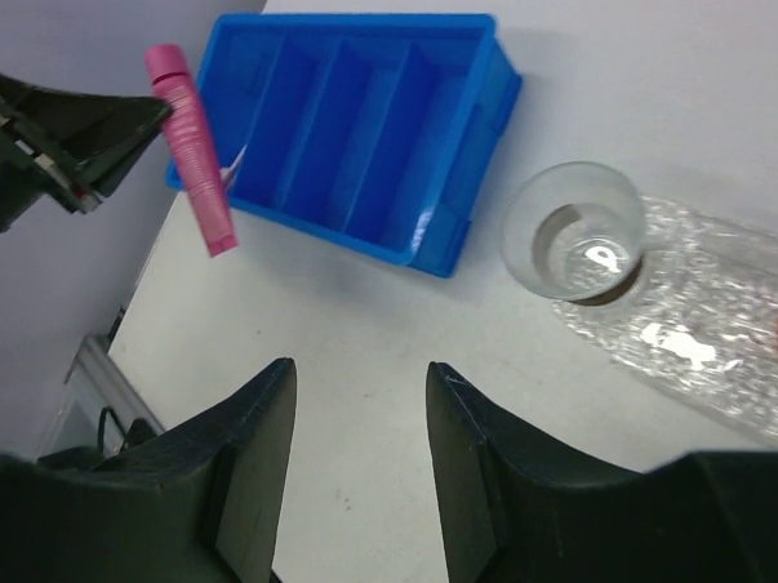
Query: how far from the pink toothpaste are the gripper tips right now
Give it in cm.
Result: Approximately 28.8 cm
